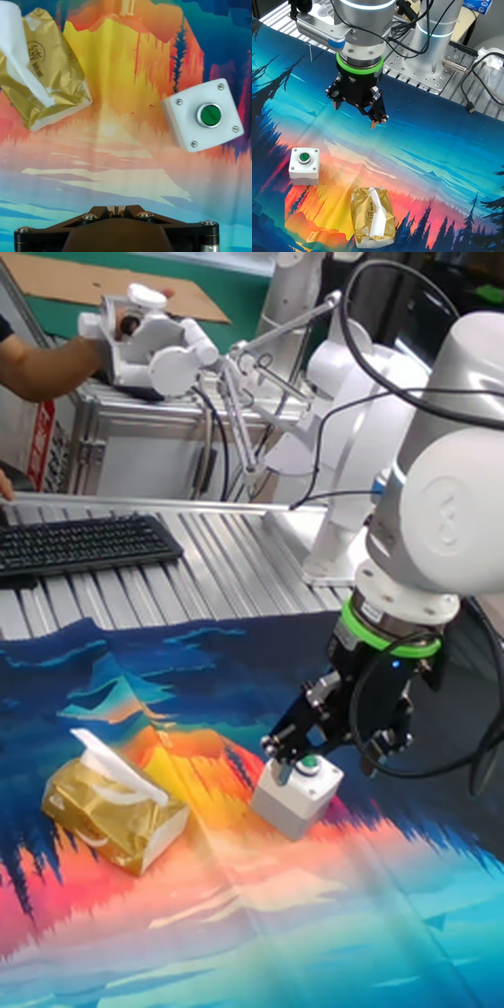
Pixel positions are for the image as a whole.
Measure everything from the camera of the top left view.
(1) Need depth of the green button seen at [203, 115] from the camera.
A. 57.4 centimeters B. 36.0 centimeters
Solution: B.
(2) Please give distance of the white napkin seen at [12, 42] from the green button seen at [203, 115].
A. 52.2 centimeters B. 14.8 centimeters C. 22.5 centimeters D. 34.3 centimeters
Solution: C.
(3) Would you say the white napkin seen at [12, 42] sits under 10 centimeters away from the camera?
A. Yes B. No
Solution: B.
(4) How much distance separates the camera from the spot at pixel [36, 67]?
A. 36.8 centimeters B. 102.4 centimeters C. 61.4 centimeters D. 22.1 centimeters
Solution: A.
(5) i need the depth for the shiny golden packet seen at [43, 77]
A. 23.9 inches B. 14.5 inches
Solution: B.
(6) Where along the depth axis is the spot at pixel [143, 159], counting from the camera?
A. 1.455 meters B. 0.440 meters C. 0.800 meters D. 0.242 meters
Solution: B.
